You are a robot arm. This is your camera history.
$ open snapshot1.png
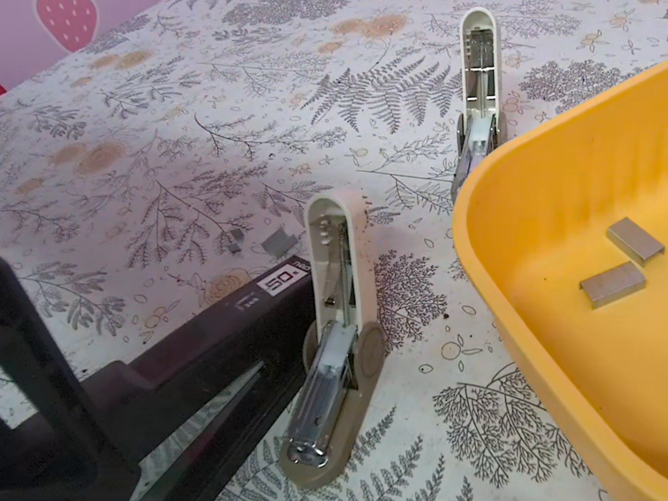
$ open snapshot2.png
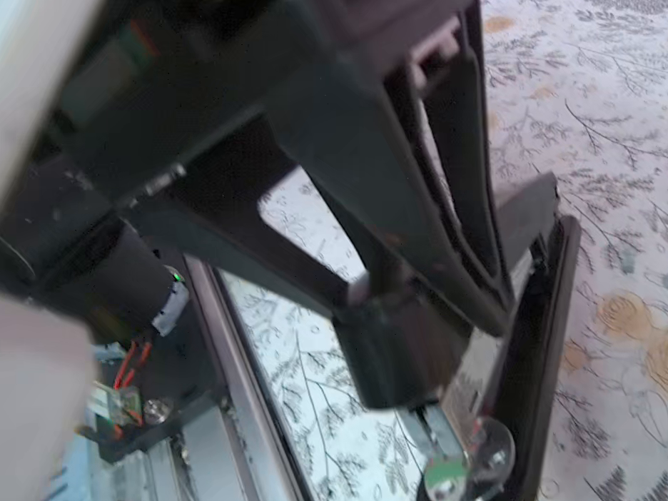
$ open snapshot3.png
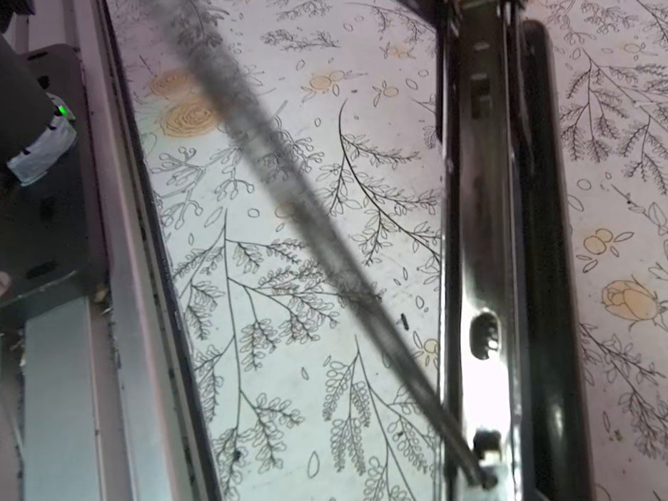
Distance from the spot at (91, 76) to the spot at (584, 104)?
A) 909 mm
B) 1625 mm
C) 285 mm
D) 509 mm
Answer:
C) 285 mm
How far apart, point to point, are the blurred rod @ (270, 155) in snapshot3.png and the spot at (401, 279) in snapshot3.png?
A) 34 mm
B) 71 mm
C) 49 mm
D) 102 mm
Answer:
D) 102 mm
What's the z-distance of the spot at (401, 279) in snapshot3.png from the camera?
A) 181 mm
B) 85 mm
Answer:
A) 181 mm
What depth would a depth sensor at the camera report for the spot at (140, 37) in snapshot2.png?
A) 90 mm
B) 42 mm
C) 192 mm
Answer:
A) 90 mm
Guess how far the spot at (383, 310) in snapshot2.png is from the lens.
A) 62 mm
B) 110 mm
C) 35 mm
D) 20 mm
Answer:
B) 110 mm
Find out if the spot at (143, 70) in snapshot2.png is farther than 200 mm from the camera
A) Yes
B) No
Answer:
B) No
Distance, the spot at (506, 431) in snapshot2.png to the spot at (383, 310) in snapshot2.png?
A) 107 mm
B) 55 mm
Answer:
B) 55 mm
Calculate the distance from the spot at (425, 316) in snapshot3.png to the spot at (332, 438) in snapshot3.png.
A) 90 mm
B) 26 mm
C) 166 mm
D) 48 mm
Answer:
D) 48 mm
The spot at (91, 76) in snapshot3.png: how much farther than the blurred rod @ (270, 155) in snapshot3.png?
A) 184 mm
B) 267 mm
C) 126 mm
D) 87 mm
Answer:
D) 87 mm
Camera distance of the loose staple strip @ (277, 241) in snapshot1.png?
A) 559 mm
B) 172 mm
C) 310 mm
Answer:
C) 310 mm
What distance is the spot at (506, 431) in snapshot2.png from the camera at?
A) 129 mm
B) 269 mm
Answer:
A) 129 mm
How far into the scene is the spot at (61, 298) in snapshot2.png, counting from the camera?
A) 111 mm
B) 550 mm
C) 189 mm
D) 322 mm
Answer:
D) 322 mm
